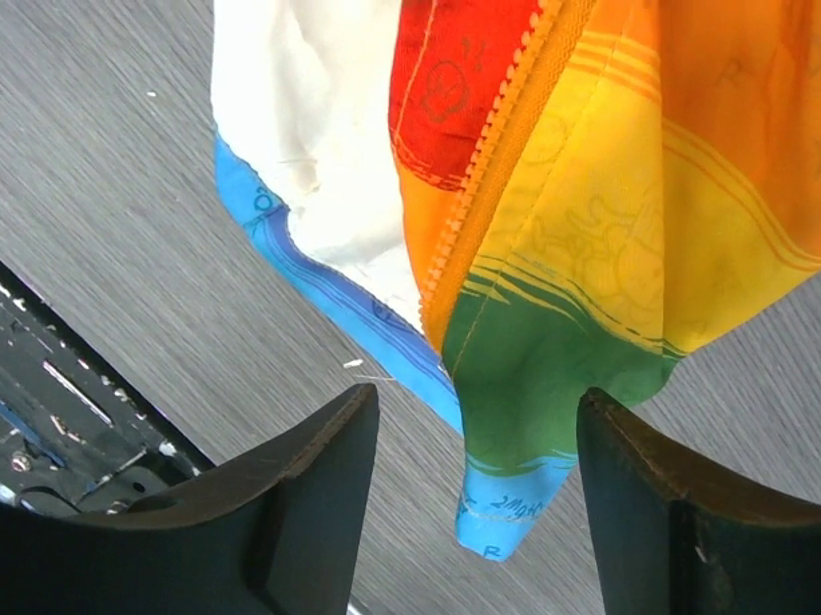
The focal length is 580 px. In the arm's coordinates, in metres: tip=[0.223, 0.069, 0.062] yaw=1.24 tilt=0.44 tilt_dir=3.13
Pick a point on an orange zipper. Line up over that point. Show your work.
Orange zipper: pixel (548, 40)
Spot straight below the gripper: (477, 384)
Offset right in the image ≈ 0.015 m
Offset up in the image ≈ 0.082 m
Image right, in the arm's axes = (cos(yaw), sin(yaw)) = (cos(1.24), sin(1.24)) = (0.325, 0.946)
Image up, in the arm's axes = (-sin(yaw), cos(yaw)) = (-0.946, 0.325)
Move = offset right · image right + offset up · image up = 0.015 · (0.325, 0.946) + 0.082 · (-0.946, 0.325) = (-0.073, 0.041) m
New position = tip + move = (0.223, 0.069) + (-0.073, 0.041) = (0.150, 0.110) m
Distance to move = √((-0.073)² + 0.041²) = 0.084 m
Lined up to begin with (within 0.02 m)? 0.084 ≥ 0.02, so no
